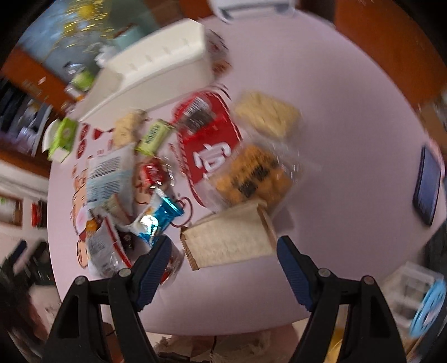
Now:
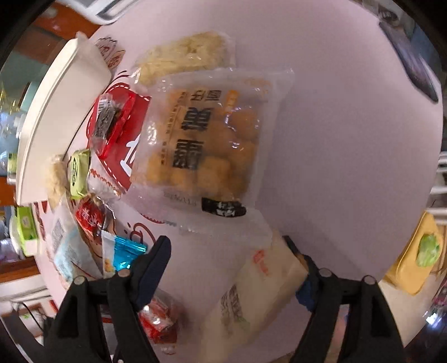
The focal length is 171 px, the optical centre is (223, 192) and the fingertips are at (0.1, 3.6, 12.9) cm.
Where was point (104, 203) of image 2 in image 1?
[169, 171]
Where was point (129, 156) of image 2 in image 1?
[203, 153]
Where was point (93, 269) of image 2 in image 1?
[127, 207]
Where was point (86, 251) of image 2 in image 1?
[129, 192]
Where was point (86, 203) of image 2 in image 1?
[157, 164]
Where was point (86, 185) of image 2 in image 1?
[158, 150]
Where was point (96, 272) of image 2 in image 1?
[129, 210]
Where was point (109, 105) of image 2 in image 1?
[205, 109]
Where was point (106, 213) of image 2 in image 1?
[167, 178]
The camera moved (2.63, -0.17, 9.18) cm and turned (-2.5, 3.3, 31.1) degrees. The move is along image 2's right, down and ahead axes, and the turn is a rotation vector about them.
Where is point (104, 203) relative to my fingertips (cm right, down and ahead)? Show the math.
In image 1: (169, 171)
Lens distortion: too large to triangulate
Depth by eye ~ 15.1 cm
Right of the camera ~ -12.8 cm
Down from the camera ~ 1.2 cm
From the fingertips = (right, down, depth) - fingertips = (-12.8, 1.2, 15.1) - (0.1, 3.6, 12.9) = (-12.9, -2.4, 2.2) cm
Would closing now pinch that exact spot? no
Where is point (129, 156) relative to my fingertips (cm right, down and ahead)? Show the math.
In image 1: (203, 153)
Lens distortion: too large to triangulate
Depth by eye ~ 15.6 cm
Right of the camera ~ -9.9 cm
Down from the camera ~ -3.8 cm
From the fingertips = (right, down, depth) - fingertips = (-9.9, -3.8, 15.6) - (0.1, 3.6, 12.9) = (-10.0, -7.4, 2.7) cm
Would closing now pinch that exact spot? no
